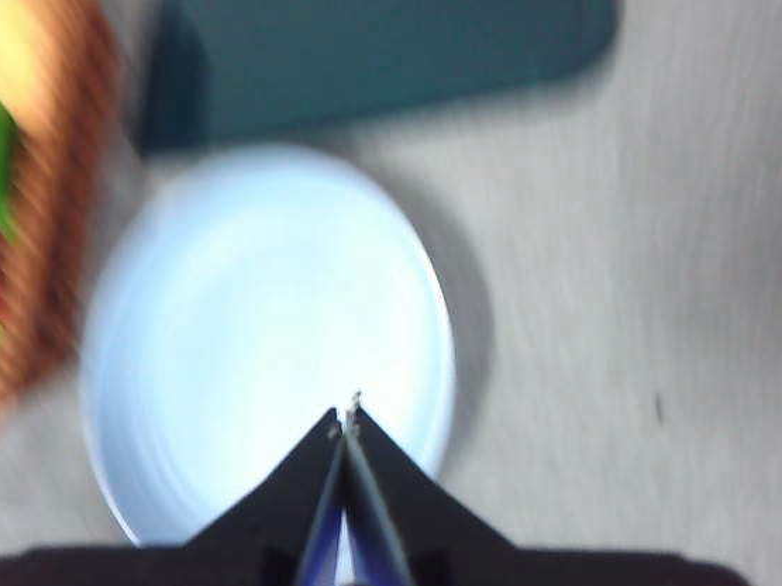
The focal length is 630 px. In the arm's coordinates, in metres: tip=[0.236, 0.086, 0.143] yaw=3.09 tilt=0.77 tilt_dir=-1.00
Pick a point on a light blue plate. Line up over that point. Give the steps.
Light blue plate: at (269, 292)
Where the gripper would land: (524, 455)
Offset right in the image ≈ -0.119 m
Offset up in the image ≈ 0.077 m
Image right, in the arm's axes = (cos(yaw), sin(yaw)) = (cos(3.09), sin(3.09)) = (-0.999, 0.052)
Image up, in the arm's axes = (-sin(yaw), cos(yaw)) = (-0.052, -0.999)
Move = offset right * image right + offset up * image up = -0.119 * (-0.999, 0.052) + 0.077 * (-0.052, -0.999) = (0.115, -0.083) m
Goal = tip + move = (0.236, 0.086) + (0.115, -0.083) = (0.351, 0.003) m
Length of the move = sqrt(0.115^2 + (-0.083)^2) = 0.142 m
Lined up already (within 0.02 m)? 0.142 >= 0.02, so no
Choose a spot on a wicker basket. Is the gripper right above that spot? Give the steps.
Wicker basket: at (57, 165)
Where the gripper would land: (524, 455)
Offset right in the image ≈ -0.230 m
Offset up in the image ≈ 0.149 m
Image right, in the arm's axes = (cos(yaw), sin(yaw)) = (cos(3.09), sin(3.09)) = (-0.999, 0.052)
Image up, in the arm's axes = (-sin(yaw), cos(yaw)) = (-0.052, -0.999)
Move = offset right * image right + offset up * image up = -0.230 * (-0.999, 0.052) + 0.149 * (-0.052, -0.999) = (0.222, -0.161) m
Goal = tip + move = (0.236, 0.086) + (0.222, -0.161) = (0.458, -0.075) m
Length of the move = sqrt(0.222^2 + (-0.161)^2) = 0.274 m
Lined up (within 0.02 m)? 0.274 >= 0.02, so no
